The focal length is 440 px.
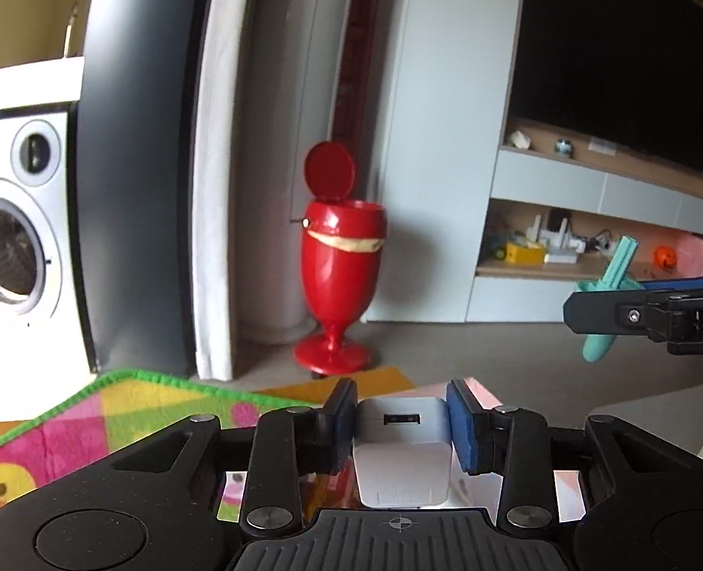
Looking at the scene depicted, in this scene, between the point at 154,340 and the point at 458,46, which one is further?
the point at 458,46

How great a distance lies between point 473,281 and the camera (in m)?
1.807

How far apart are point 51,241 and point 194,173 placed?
493 millimetres

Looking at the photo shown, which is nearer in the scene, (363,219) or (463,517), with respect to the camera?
(463,517)

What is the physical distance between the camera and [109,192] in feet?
3.461

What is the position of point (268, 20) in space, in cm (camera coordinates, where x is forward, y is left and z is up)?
(115.1, 27.3, 79.9)

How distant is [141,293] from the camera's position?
1.180 m

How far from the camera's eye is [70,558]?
4.6cm

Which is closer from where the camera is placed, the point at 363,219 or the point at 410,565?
the point at 410,565

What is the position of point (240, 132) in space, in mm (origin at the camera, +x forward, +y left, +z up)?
(1269, 348, 467)

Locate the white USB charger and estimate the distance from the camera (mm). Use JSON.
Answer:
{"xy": [401, 450], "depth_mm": 121}

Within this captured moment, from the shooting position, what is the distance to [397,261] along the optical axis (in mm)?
1731

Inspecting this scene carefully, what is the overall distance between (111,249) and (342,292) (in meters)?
0.688

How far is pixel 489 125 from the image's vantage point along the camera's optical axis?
1550mm

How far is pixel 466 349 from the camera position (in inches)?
66.37

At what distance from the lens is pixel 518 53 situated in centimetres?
152.4

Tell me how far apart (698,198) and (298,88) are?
2.139m

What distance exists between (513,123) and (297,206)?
3.202 ft
